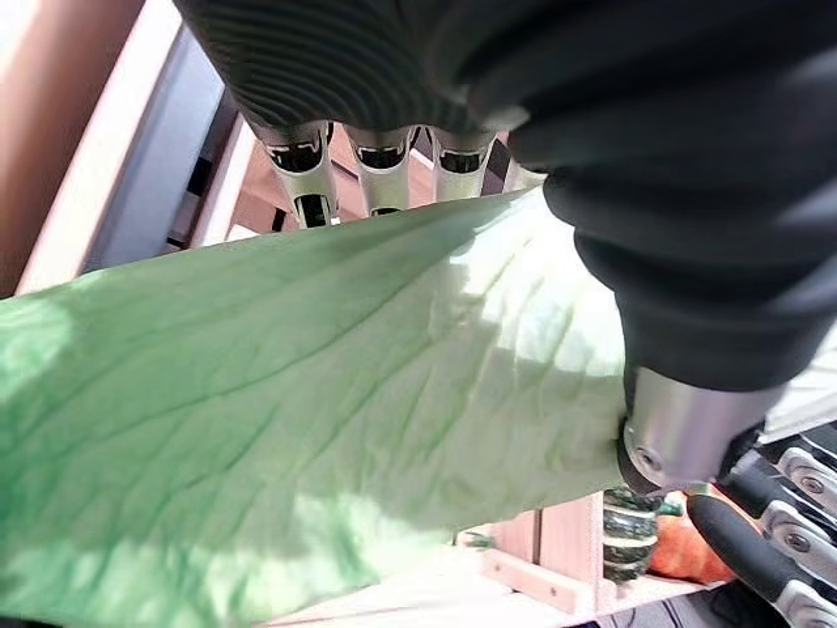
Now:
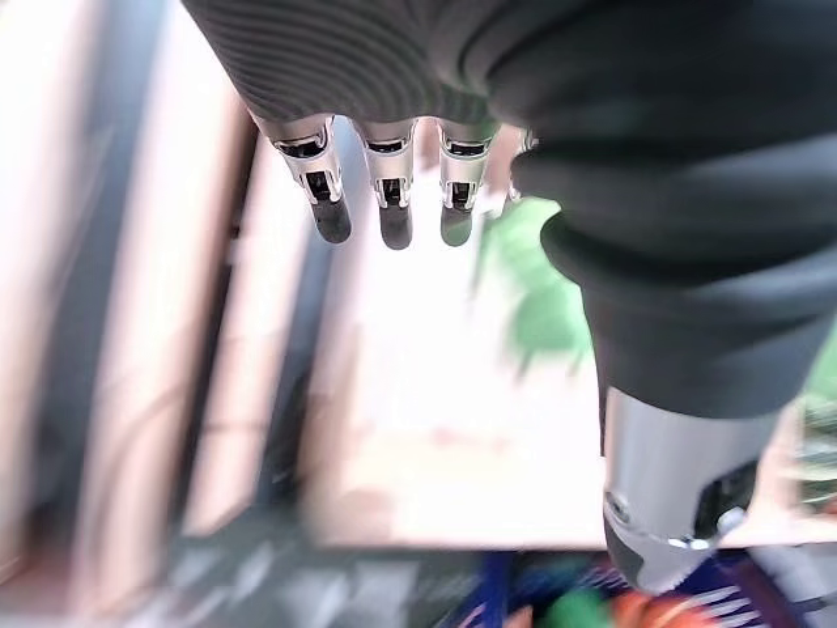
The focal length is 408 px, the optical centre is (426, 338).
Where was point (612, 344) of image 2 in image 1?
on the gripper
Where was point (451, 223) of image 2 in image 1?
moved
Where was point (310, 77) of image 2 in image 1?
on the gripper
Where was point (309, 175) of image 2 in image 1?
on the gripper
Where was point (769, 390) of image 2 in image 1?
on the gripper
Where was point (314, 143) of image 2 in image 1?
on the gripper
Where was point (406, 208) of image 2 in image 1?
moved
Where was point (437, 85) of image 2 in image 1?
on the gripper
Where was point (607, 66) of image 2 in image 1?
on the gripper
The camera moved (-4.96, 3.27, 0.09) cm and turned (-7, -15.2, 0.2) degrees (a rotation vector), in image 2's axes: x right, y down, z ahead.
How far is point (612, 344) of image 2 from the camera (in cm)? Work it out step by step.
In image 1: it moves with the camera, so can't triangulate
Estimated depth ≈ 6.7 cm
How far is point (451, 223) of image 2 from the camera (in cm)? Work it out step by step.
In image 1: it moved, so can't triangulate
Estimated depth ≈ 16.8 cm
